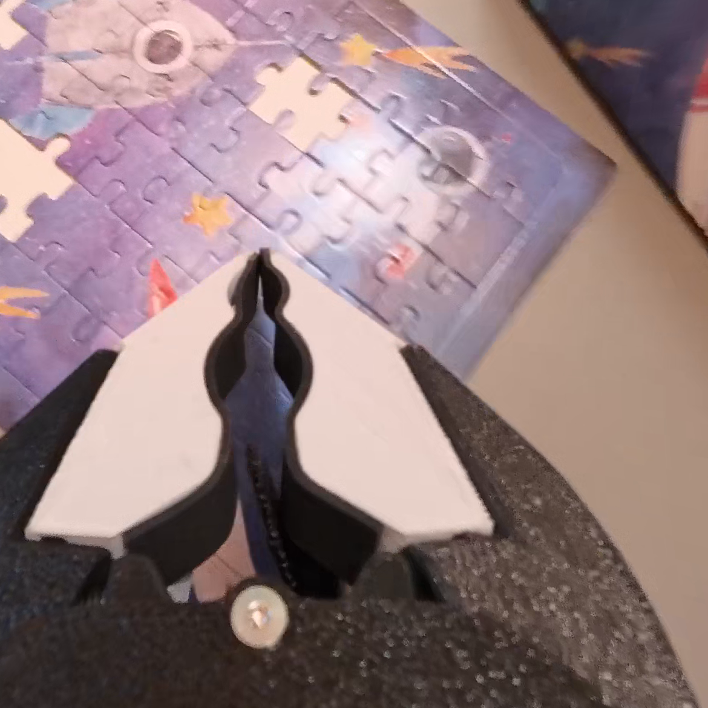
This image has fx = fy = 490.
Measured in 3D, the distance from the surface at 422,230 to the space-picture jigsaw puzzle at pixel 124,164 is 11.0cm.
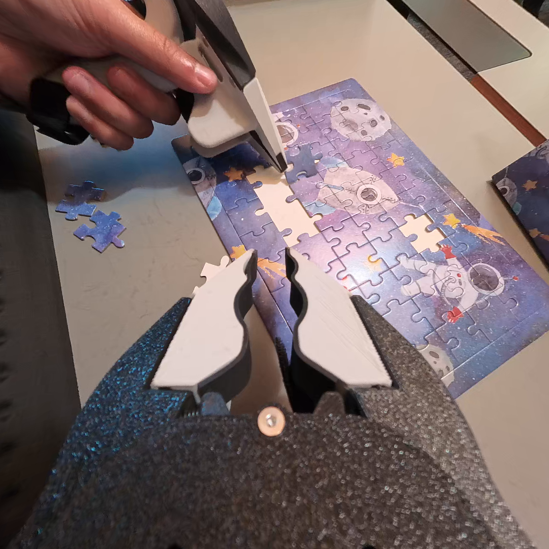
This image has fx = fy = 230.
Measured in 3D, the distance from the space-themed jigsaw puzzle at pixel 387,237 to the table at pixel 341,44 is 26.3cm.
